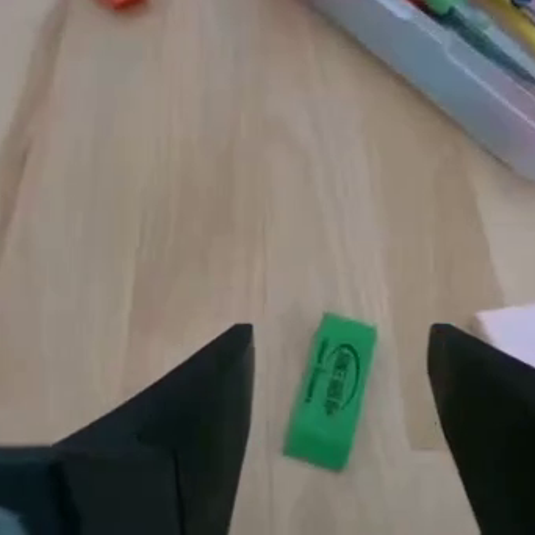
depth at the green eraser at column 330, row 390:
16.3 centimeters
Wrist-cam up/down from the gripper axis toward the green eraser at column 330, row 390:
down
